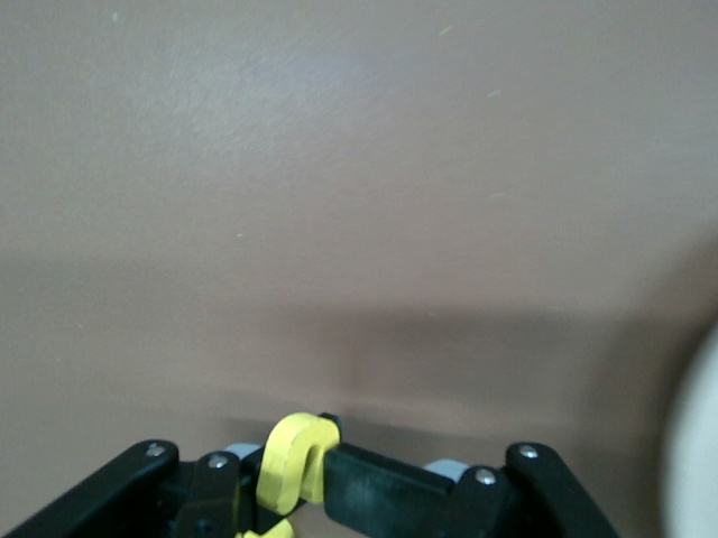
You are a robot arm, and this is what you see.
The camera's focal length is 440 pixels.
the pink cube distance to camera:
Can't see any pink cube
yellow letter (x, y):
(290,460)
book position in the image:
Can't see any book
